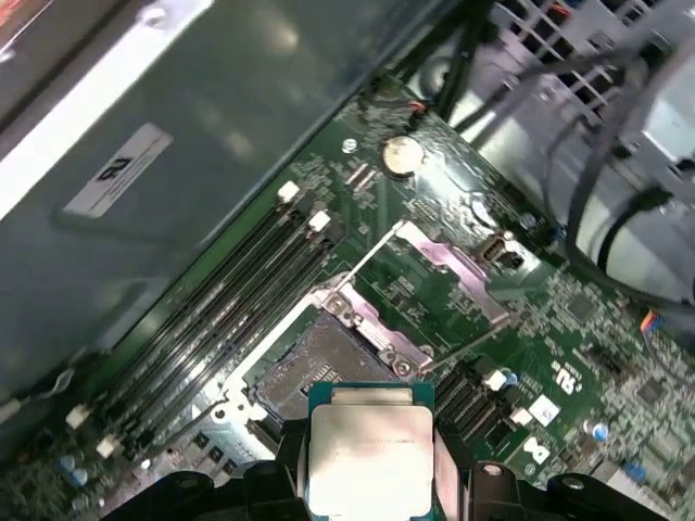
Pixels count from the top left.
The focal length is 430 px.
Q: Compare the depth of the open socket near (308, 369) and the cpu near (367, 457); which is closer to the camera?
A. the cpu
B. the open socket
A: A. the cpu
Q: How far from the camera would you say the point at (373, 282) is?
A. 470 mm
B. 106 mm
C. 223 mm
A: C. 223 mm
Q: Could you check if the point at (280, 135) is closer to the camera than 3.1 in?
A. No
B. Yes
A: A. No
